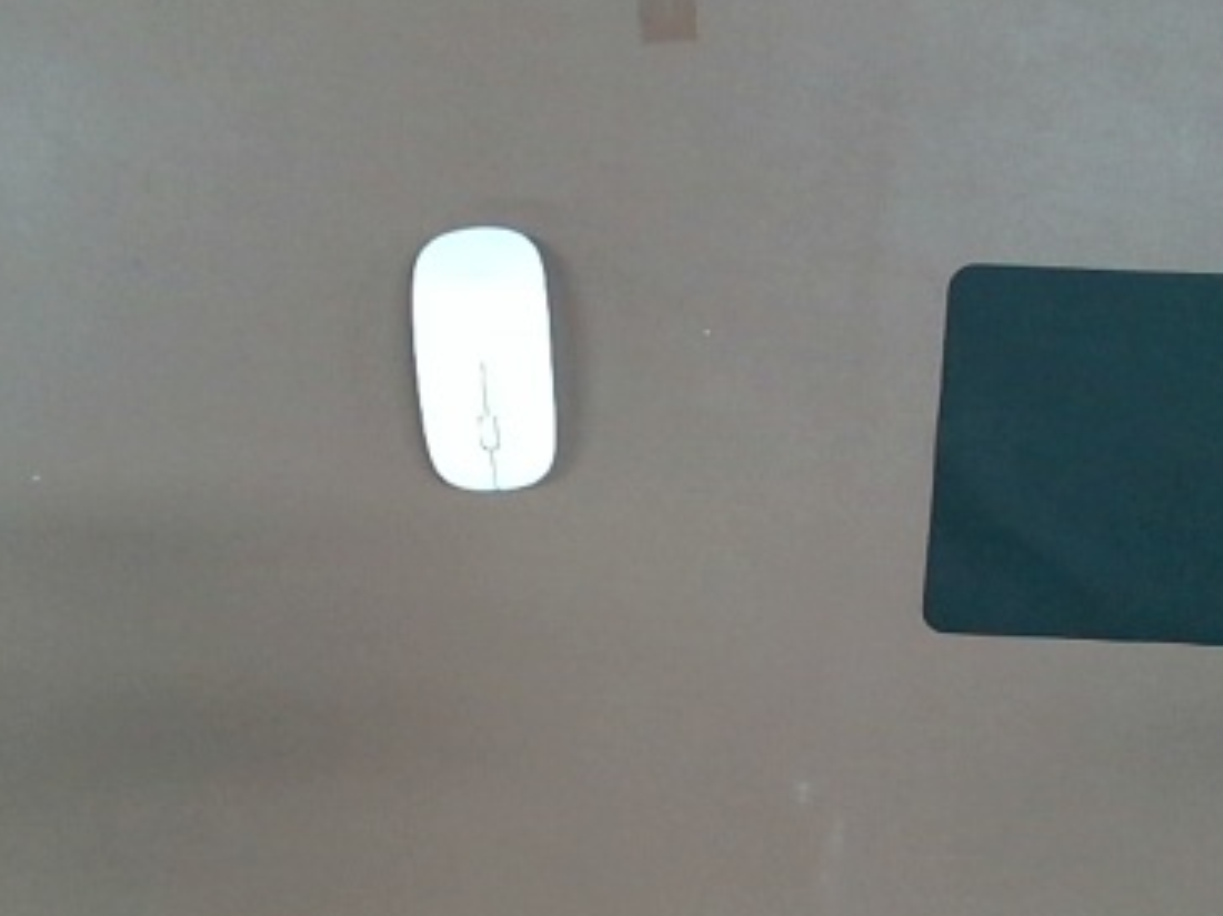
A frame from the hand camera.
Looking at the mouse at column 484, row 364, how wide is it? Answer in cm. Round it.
6 centimeters
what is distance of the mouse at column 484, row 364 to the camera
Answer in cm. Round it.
56 centimeters
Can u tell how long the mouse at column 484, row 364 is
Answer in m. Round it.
0.11 meters
